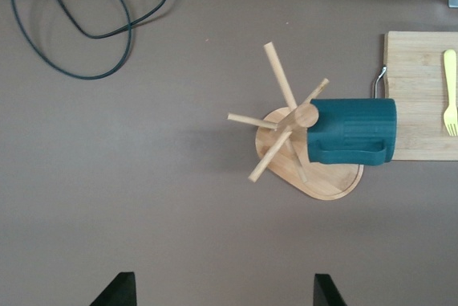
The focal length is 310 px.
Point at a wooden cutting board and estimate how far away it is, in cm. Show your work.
Pixel: (415, 79)
Edges: (441, 32), (441, 160)
Span in the image = 160 - 32 = 128 px
Real span: about 23.8 cm
Distance from the camera = focal length * real span / span in the image = 310 * 23.8 / 128 = 57.6 cm
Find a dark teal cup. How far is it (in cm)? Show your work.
Pixel: (354, 131)
Edges: (307, 132), (395, 132)
Span in the image = 395 - 307 = 88 px
Real span: about 9.5 cm
Distance from the camera = focal length * real span / span in the image = 310 * 9.5 / 88 = 33.5 cm
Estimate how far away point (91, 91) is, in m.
0.592
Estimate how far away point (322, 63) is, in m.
0.592
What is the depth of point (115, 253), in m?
0.611
